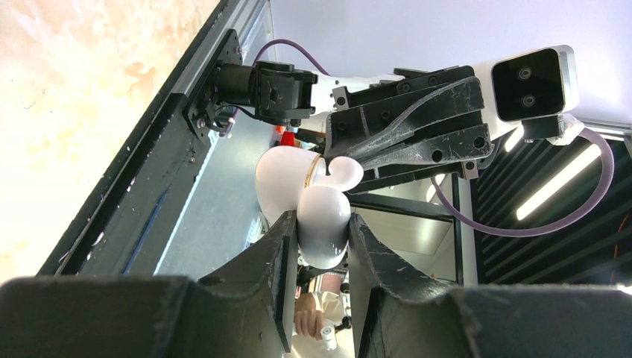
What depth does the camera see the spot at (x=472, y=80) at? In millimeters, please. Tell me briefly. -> The range from the camera to the spot at (x=472, y=80) is 204 mm.
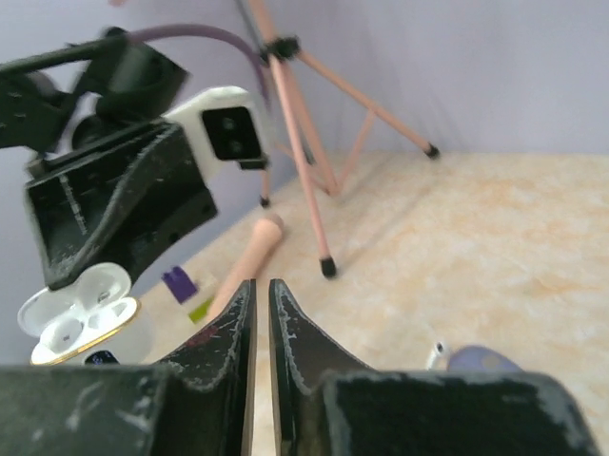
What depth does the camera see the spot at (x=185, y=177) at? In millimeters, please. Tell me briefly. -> The range from the camera to the spot at (x=185, y=177) is 276 mm.
